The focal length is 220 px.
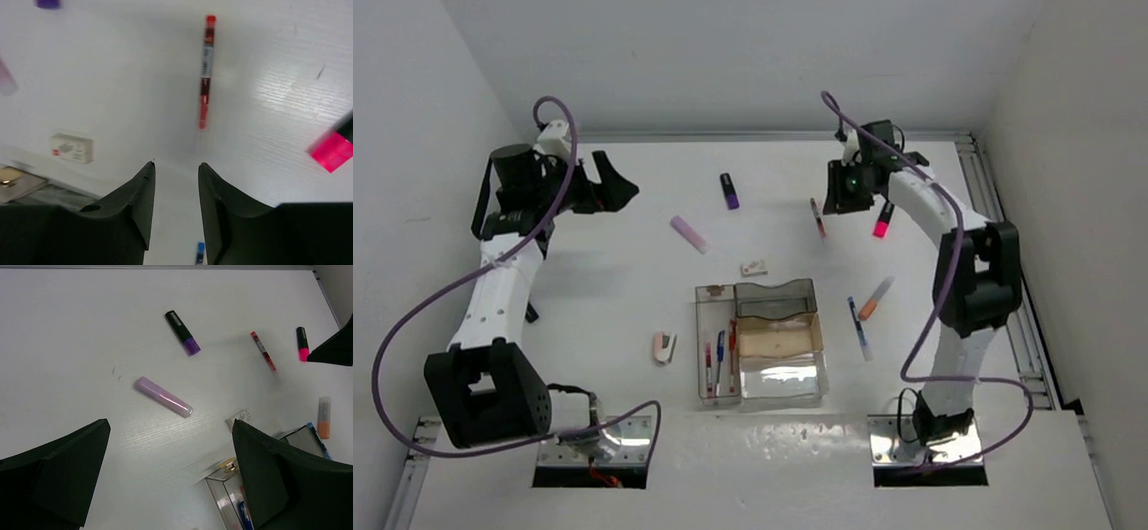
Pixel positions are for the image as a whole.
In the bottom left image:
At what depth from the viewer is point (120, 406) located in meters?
0.382

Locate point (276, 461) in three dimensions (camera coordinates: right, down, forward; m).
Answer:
(0.037, 0.024, 0.082)

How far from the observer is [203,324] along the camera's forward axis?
19.59 inches

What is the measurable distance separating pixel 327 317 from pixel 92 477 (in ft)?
2.783

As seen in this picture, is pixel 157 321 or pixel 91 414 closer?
pixel 91 414

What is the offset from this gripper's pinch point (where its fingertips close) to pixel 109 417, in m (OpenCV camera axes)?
(-0.112, 0.015, 0.221)

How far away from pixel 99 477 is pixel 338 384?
687mm

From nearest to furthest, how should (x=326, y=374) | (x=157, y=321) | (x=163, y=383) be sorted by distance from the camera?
(x=163, y=383), (x=157, y=321), (x=326, y=374)

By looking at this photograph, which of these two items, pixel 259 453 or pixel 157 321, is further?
pixel 157 321

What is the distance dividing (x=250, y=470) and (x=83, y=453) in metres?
0.088

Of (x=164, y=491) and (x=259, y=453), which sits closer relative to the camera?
(x=259, y=453)

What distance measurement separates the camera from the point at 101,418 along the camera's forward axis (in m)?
0.365

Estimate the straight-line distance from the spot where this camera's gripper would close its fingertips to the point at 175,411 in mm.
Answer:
269

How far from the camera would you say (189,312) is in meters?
0.491

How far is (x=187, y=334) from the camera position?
455 millimetres

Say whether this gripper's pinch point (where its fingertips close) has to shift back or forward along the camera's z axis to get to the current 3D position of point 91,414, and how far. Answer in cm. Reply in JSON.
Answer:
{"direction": "forward", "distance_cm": 21.1}

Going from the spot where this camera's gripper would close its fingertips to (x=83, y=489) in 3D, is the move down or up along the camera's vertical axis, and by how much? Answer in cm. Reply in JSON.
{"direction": "down", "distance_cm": 2.9}

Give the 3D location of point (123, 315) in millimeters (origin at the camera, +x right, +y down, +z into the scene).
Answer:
(-110, -163, 427)

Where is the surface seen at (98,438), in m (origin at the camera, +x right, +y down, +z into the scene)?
(-0.049, 0.025, 0.133)

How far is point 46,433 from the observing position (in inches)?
12.97

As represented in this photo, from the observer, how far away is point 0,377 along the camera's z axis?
0.325 m

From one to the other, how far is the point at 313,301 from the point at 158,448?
0.693 meters

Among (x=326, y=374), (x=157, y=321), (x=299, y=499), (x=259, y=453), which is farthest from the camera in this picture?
(x=326, y=374)

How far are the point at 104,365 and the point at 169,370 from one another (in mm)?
125

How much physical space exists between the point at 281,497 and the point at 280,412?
1.599 feet

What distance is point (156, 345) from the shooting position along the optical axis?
0.438 metres

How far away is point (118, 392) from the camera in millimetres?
386
